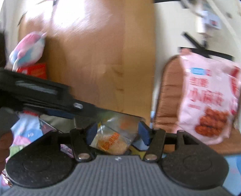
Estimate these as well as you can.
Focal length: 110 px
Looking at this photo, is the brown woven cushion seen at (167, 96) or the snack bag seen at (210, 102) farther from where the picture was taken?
The brown woven cushion.
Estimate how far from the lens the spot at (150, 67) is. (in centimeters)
29.6 centimeters.
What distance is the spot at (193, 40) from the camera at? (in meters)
0.250 meters.
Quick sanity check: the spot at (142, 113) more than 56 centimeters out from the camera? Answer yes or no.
No.
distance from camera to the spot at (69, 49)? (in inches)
13.3 inches.
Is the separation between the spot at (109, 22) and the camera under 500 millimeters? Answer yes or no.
Yes.
